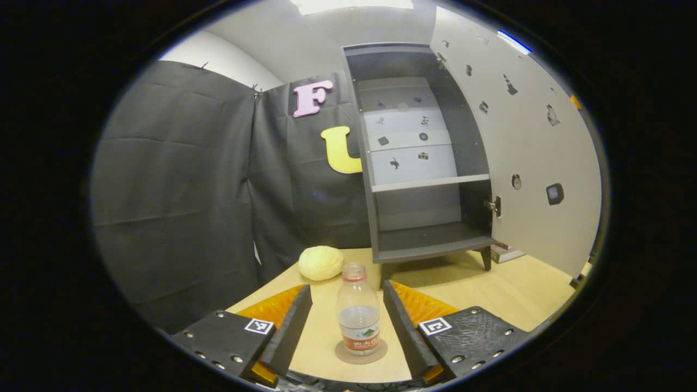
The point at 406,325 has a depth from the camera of 3 in.
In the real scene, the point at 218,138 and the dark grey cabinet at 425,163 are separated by 45 in, point to point.
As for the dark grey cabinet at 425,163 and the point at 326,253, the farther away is the dark grey cabinet at 425,163.
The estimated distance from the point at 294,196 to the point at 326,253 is 20 in.
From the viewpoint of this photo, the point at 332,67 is 75 in away.
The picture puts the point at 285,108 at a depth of 40 in.
